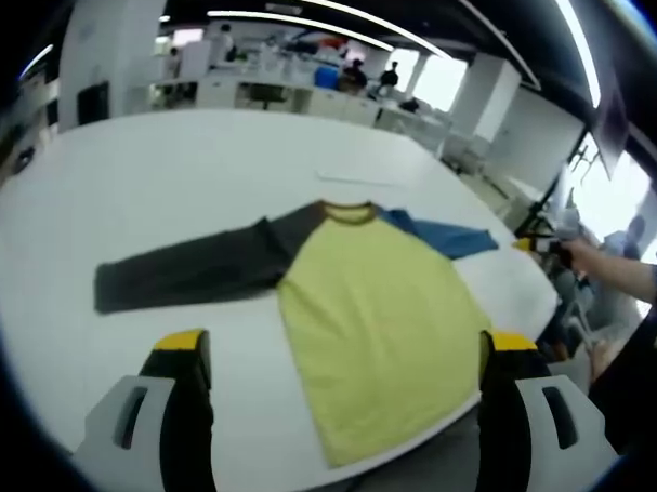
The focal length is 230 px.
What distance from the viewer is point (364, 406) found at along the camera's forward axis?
0.22 meters

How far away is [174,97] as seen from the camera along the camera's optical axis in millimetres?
2874

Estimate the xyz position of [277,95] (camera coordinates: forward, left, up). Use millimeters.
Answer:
(2603, 728, 2031)

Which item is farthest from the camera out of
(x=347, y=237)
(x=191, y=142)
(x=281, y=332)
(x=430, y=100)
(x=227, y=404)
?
(x=430, y=100)

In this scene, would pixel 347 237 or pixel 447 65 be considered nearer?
pixel 347 237

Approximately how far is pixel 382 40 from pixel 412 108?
4217mm

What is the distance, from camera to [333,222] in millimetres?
442

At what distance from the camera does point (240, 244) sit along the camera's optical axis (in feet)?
1.13

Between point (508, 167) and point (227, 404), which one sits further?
point (508, 167)

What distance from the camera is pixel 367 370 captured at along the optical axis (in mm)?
257

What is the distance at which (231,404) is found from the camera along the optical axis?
0.19m

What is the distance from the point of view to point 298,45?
4081 mm

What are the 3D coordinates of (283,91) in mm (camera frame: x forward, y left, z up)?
(2650, 672, 2144)

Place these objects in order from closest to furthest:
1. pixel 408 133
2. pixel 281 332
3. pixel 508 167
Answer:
1. pixel 281 332
2. pixel 408 133
3. pixel 508 167

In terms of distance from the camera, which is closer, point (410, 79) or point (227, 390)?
point (227, 390)

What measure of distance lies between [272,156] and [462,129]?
4.34 metres

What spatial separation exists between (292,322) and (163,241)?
9.63 inches

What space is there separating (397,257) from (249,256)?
263 millimetres

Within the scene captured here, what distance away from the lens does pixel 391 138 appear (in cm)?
104.6

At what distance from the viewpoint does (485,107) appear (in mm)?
2833

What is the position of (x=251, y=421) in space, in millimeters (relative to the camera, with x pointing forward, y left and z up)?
(183, 85, -187)

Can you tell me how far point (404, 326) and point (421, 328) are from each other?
0.03 meters

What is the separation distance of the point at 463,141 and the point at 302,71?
259.4cm
